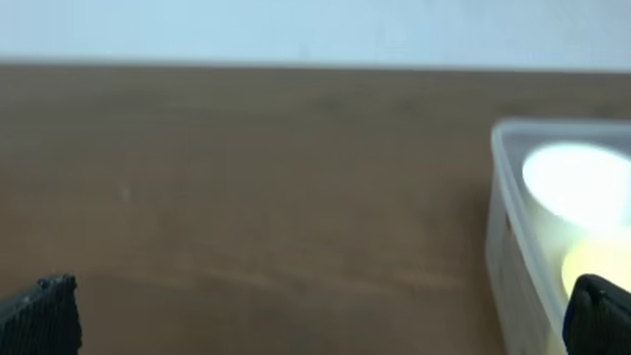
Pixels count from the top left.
L/R of the container at (529, 299) w.r.t. gripper = right
the container at (529, 299) offset from fingertips along pointing direction = 0.101m
